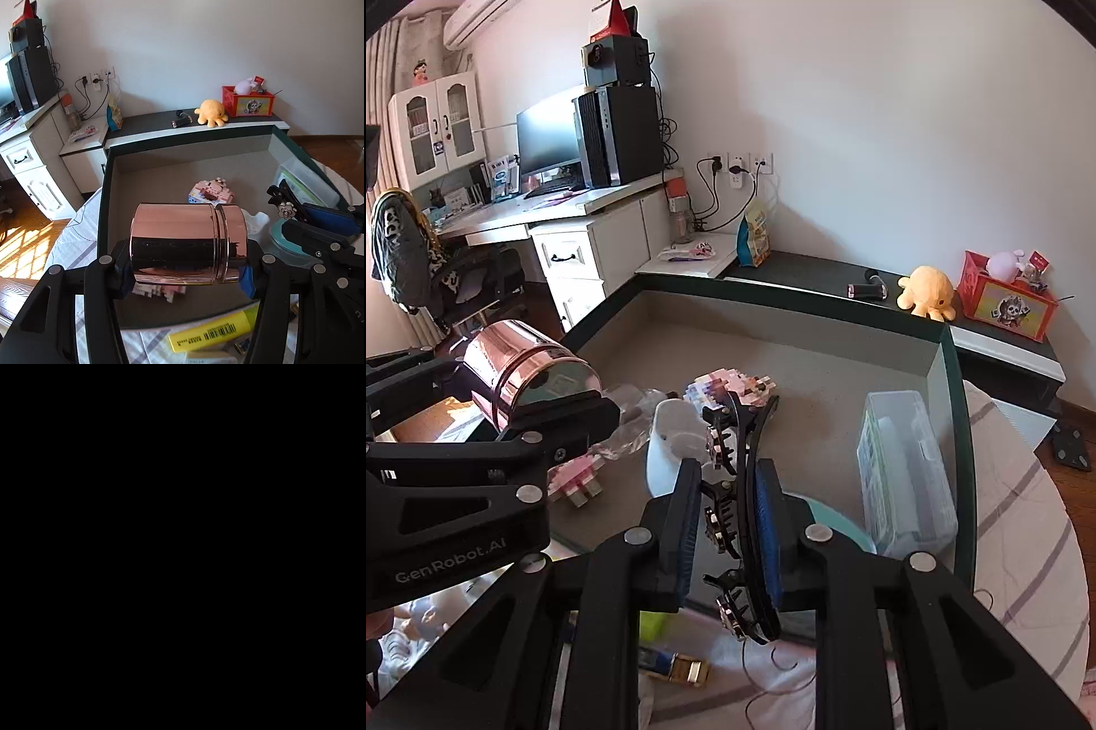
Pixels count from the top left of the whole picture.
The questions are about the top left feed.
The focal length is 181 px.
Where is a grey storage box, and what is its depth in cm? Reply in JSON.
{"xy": [160, 172], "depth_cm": 28.2}
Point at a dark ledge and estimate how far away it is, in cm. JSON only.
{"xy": [147, 125], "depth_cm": 108.5}
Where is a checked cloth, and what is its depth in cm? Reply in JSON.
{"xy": [76, 237], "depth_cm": 20.4}
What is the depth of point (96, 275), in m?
0.06
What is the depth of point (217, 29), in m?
0.88
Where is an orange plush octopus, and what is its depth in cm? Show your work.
Position in the image: (212, 112)
Endpoints: (197, 118), (225, 109)
Apparent span = sqrt((225 - 197)^2 + (118 - 109)^2) = 29 px
True span ≈ 17.2 cm
Distance from the camera = focal length * true span / apparent span = 181 * 17.2 / 29 = 107.4 cm
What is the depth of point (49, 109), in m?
0.79
